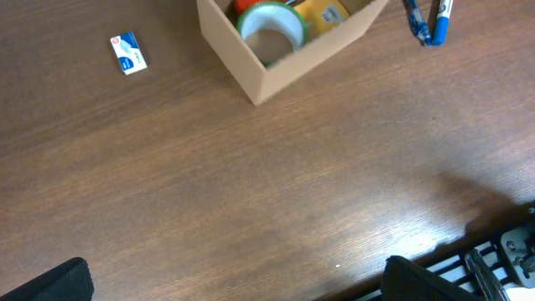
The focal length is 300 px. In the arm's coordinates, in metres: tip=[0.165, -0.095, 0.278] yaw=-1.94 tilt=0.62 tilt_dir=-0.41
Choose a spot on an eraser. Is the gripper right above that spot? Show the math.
Eraser: pixel (126, 49)
Where the gripper would land: (233, 229)
Error right in the image ≈ -0.146 m
Error up in the image ≈ 0.236 m
Image right, in the arm's axes = (cos(yaw), sin(yaw)) = (cos(-1.94), sin(-1.94)) = (-0.361, -0.933)
Image up, in the arm's axes = (-sin(yaw), cos(yaw)) = (0.933, -0.361)
Move = error right * image right + error up * image up = -0.146 * (-0.361, -0.933) + 0.236 * (0.933, -0.361) = (0.273, 0.051) m
New position = tip + move = (0.165, -0.095) + (0.273, 0.051) = (0.438, -0.044) m
Distance to move = sqrt(0.273^2 + 0.051^2) = 0.278 m
Lined up (within 0.02 m)? 0.278 >= 0.02, so no
